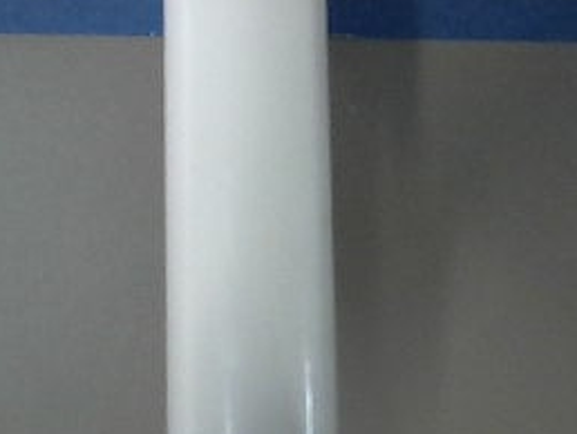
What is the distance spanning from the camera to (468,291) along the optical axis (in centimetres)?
23.7

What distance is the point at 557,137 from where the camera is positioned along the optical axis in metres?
0.228

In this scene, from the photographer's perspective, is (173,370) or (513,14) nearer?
(173,370)

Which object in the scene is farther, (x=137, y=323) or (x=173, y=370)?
(x=137, y=323)

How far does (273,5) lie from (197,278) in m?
0.039

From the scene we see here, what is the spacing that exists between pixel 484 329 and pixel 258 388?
11.0 centimetres

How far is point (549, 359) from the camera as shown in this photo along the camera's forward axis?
24.5cm

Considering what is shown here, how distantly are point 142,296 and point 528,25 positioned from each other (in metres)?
0.100

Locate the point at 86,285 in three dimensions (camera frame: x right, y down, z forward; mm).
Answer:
(-44, 15, 224)

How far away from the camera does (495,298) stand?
0.238 meters

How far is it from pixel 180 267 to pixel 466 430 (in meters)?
0.125

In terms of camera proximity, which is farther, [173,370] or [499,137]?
[499,137]

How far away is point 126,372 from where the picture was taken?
23.2 cm

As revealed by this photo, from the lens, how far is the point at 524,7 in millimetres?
218

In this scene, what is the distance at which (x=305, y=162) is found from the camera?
14.2 centimetres

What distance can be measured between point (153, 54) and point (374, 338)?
0.081m

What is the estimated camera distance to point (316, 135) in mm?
144

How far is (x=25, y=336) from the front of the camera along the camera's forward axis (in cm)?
22.6

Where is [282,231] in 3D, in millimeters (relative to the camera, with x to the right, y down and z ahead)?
(-1, 2, 141)

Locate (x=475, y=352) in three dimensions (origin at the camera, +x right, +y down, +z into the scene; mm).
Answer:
(42, 30, 242)

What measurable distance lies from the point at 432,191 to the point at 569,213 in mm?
31
